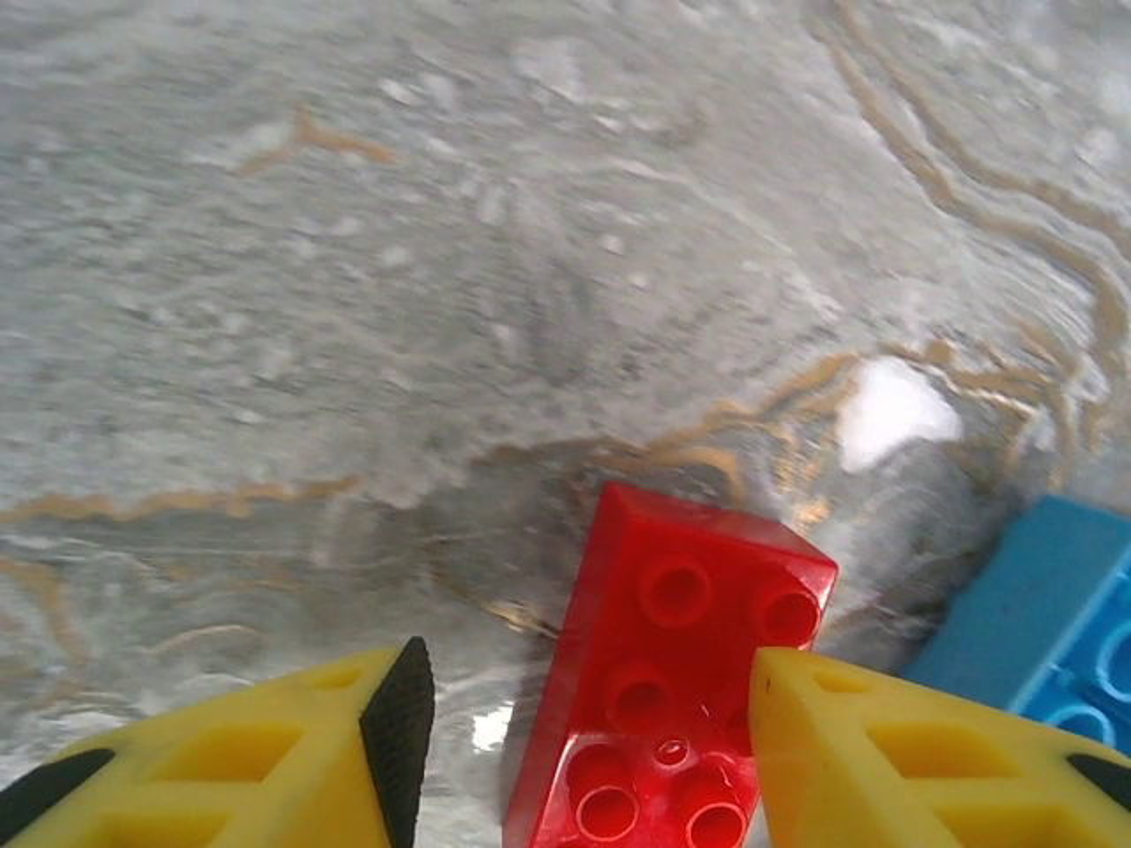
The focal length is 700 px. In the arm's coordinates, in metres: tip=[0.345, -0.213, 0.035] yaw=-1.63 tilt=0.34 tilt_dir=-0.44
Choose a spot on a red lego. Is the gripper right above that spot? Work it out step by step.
Red lego: at (638, 749)
Spot straight below the gripper: (579, 668)
Offset right in the image ≈ 0.009 m
Offset up in the image ≈ -0.015 m
Image right, in the arm's axes = (cos(yaw), sin(yaw)) = (cos(-1.63), sin(-1.63)) = (-0.059, -0.998)
Image up, in the arm's axes = (-sin(yaw), cos(yaw)) = (0.998, -0.059)
Move = offset right × image right + offset up × image up = 0.009 × (-0.059, -0.998) + (-0.015) × (0.998, -0.059) = (-0.016, -0.008) m
Target = tip + move = (0.345, -0.213) + (-0.016, -0.008) = (0.329, -0.221) m
Distance to move = √((-0.016)² + (-0.008)²) = 0.018 m
Lined up (within 0.02 m)? 0.018 < 0.02, so yes
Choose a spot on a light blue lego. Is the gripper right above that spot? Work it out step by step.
Light blue lego: at (1031, 643)
Spot straight below the gripper: (579, 668)
Offset right in the image ≈ 0.067 m
Offset up in the image ≈ 0.000 m
Image right, in the arm's axes = (cos(yaw), sin(yaw)) = (cos(-1.63), sin(-1.63)) = (-0.059, -0.998)
Image up, in the arm's axes = (-sin(yaw), cos(yaw)) = (0.998, -0.059)
Move = offset right × image right + offset up × image up = 0.067 × (-0.059, -0.998) + 0.000 × (0.998, -0.059) = (-0.004, -0.067) m
Target = tip + move = (0.345, -0.213) + (-0.004, -0.067) = (0.341, -0.280) m
Distance to move = √((-0.004)² + (-0.067)²) = 0.067 m
Lined up (within 0.02 m)? 0.067 ≥ 0.02, so no
